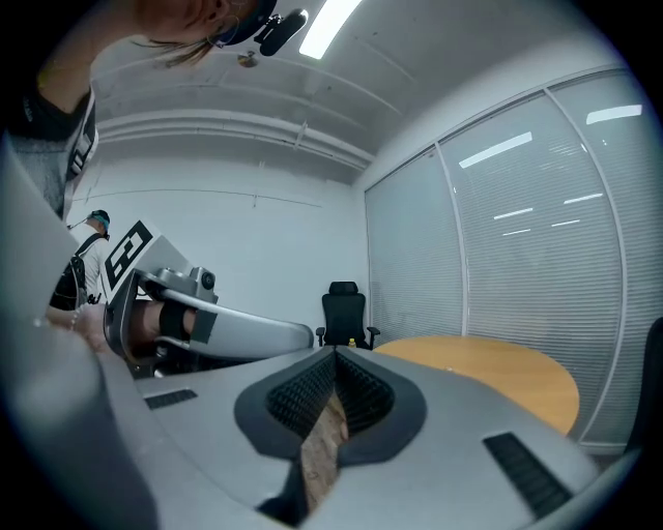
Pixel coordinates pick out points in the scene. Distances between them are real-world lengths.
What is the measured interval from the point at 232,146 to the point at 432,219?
252.1 cm

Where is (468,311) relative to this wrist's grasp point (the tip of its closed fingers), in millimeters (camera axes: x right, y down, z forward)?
(993, 266, 810)

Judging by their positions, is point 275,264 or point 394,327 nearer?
point 394,327

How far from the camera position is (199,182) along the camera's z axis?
1.370 meters

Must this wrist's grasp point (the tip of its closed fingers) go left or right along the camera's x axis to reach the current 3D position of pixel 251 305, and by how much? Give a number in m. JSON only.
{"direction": "left", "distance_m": 0.883}

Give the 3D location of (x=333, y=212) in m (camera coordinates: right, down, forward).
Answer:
(-0.011, -0.755, 2.085)

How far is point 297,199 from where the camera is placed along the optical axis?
1892 millimetres

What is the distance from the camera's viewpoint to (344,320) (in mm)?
1798

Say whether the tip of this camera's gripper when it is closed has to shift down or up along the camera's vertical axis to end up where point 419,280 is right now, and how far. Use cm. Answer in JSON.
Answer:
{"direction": "down", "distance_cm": 6.1}

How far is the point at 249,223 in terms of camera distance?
1.614 m

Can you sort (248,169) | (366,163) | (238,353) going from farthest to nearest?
(366,163)
(248,169)
(238,353)

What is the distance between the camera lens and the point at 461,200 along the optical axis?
96.5 cm

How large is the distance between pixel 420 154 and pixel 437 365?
175.7cm

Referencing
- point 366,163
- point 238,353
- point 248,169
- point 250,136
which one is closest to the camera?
point 238,353

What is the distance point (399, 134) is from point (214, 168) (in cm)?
224.3

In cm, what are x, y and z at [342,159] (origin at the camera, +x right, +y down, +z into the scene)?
(11.2, -142.1, 182.8)

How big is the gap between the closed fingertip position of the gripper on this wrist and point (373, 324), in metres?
1.892

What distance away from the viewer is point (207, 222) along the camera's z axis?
55.56 inches

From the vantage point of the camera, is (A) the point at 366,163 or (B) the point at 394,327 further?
(A) the point at 366,163

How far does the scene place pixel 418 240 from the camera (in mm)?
1342

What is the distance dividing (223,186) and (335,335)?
2198mm

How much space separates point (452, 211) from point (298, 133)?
1706 millimetres

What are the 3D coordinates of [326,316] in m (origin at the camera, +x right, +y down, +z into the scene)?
(-0.083, 0.575, 1.799)

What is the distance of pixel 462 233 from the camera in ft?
3.200

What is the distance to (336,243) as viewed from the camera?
80.79 inches

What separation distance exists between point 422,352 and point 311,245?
158.0cm
